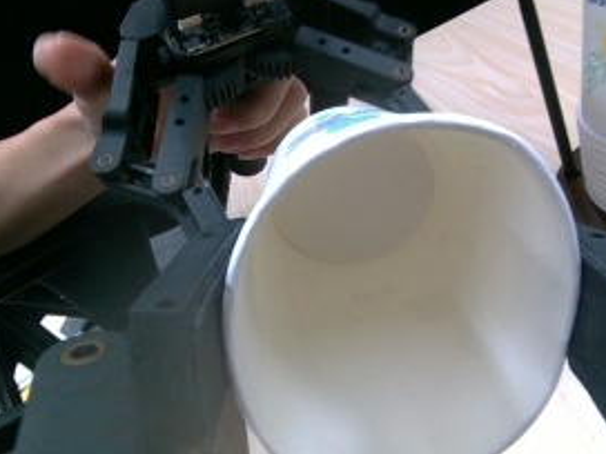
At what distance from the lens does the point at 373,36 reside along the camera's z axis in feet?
0.648

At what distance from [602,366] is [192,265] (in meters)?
0.070

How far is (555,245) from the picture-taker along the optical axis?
3.26 inches

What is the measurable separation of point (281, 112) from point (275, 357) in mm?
165

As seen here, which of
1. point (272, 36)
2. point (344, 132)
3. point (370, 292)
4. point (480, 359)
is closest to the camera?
point (344, 132)

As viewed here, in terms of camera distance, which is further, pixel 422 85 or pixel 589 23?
pixel 422 85

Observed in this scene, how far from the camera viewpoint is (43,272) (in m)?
0.426

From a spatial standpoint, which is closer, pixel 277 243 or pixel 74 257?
pixel 277 243

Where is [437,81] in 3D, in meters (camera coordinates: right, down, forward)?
(0.119, -0.129, 0.416)

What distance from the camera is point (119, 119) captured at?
0.170m

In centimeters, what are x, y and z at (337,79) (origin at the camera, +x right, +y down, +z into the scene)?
(1.4, -5.9, 19.3)

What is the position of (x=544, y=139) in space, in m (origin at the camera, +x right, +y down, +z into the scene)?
(0.156, -0.057, 0.297)

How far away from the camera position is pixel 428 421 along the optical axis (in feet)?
0.307

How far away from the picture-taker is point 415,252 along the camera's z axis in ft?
0.471

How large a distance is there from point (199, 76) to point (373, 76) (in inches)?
2.58

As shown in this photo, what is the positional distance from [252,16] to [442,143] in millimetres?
108

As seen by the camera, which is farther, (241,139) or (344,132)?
(241,139)

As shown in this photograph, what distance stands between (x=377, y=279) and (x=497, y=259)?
0.147 feet

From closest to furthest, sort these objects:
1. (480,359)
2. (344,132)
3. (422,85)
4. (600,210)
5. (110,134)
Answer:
(344,132) → (480,359) → (110,134) → (600,210) → (422,85)

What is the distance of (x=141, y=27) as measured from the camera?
187mm

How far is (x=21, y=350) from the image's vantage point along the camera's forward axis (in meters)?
1.434

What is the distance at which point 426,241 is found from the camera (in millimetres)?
142

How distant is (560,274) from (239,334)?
58mm
